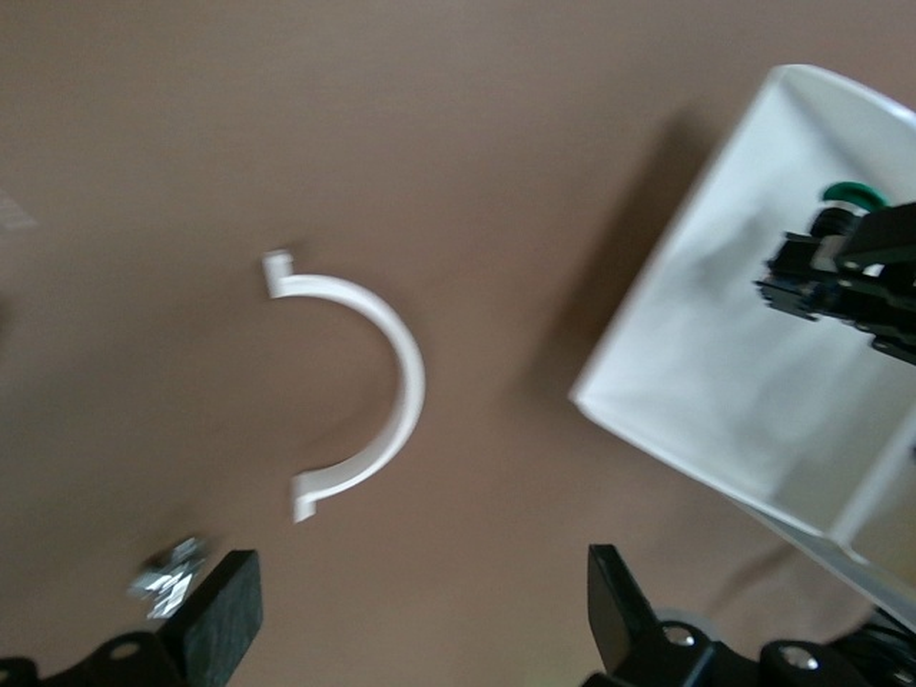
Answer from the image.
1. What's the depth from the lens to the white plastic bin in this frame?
463 mm
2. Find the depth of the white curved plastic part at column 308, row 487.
412 mm
